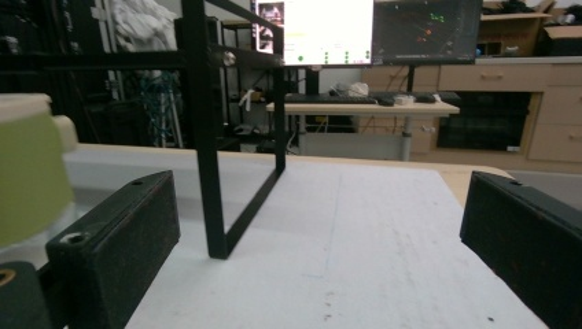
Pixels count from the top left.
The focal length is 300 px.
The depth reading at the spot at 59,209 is 13 cm.
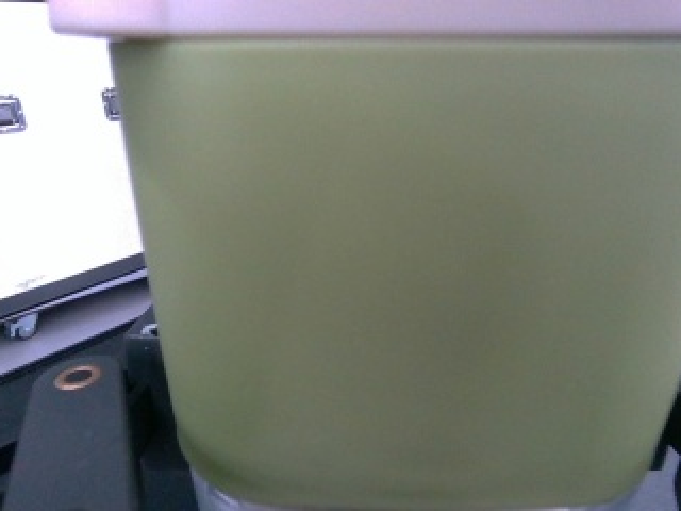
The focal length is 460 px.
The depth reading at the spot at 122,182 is 161 cm.
